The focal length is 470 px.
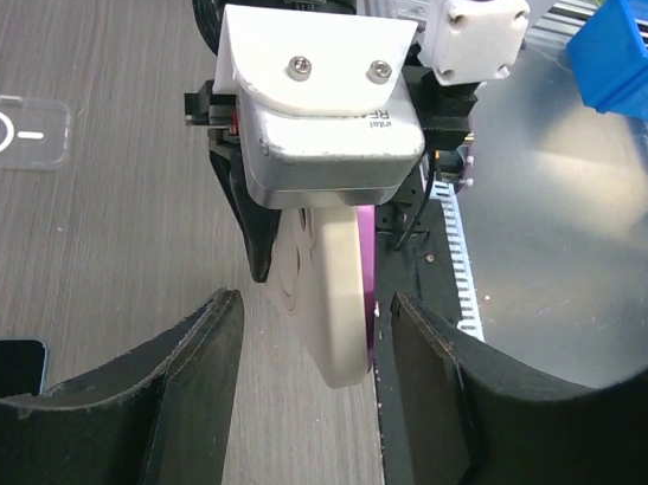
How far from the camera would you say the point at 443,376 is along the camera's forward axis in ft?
0.28

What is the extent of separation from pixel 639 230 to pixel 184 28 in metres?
0.65

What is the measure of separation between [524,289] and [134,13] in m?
0.55

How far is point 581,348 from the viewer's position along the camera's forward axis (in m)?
0.52

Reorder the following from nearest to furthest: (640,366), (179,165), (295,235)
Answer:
(295,235)
(179,165)
(640,366)

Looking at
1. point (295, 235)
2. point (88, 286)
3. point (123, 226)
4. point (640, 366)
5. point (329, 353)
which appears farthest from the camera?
point (640, 366)

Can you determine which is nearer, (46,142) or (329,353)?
(329,353)

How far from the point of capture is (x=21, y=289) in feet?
1.27

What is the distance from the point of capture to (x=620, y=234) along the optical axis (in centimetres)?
61.1

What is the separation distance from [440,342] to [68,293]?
1.264 feet

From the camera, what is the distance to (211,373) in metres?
0.10

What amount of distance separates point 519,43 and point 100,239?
40.5 centimetres

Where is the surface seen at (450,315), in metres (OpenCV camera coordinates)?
(0.133, 0.077, 0.488)

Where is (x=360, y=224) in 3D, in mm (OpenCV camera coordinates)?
(11, -5, 139)

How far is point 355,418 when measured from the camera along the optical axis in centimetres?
42.0

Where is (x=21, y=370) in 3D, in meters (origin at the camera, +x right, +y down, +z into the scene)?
(-0.235, 0.100, 0.358)

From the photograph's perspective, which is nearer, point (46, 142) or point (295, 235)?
point (295, 235)

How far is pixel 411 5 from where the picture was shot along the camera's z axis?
0.69 meters

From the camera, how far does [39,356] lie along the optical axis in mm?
366

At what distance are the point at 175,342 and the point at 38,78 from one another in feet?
1.62

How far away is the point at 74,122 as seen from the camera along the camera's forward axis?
0.46 m

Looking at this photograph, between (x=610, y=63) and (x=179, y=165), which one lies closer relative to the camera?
(x=179, y=165)

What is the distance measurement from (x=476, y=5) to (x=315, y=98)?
0.129 feet
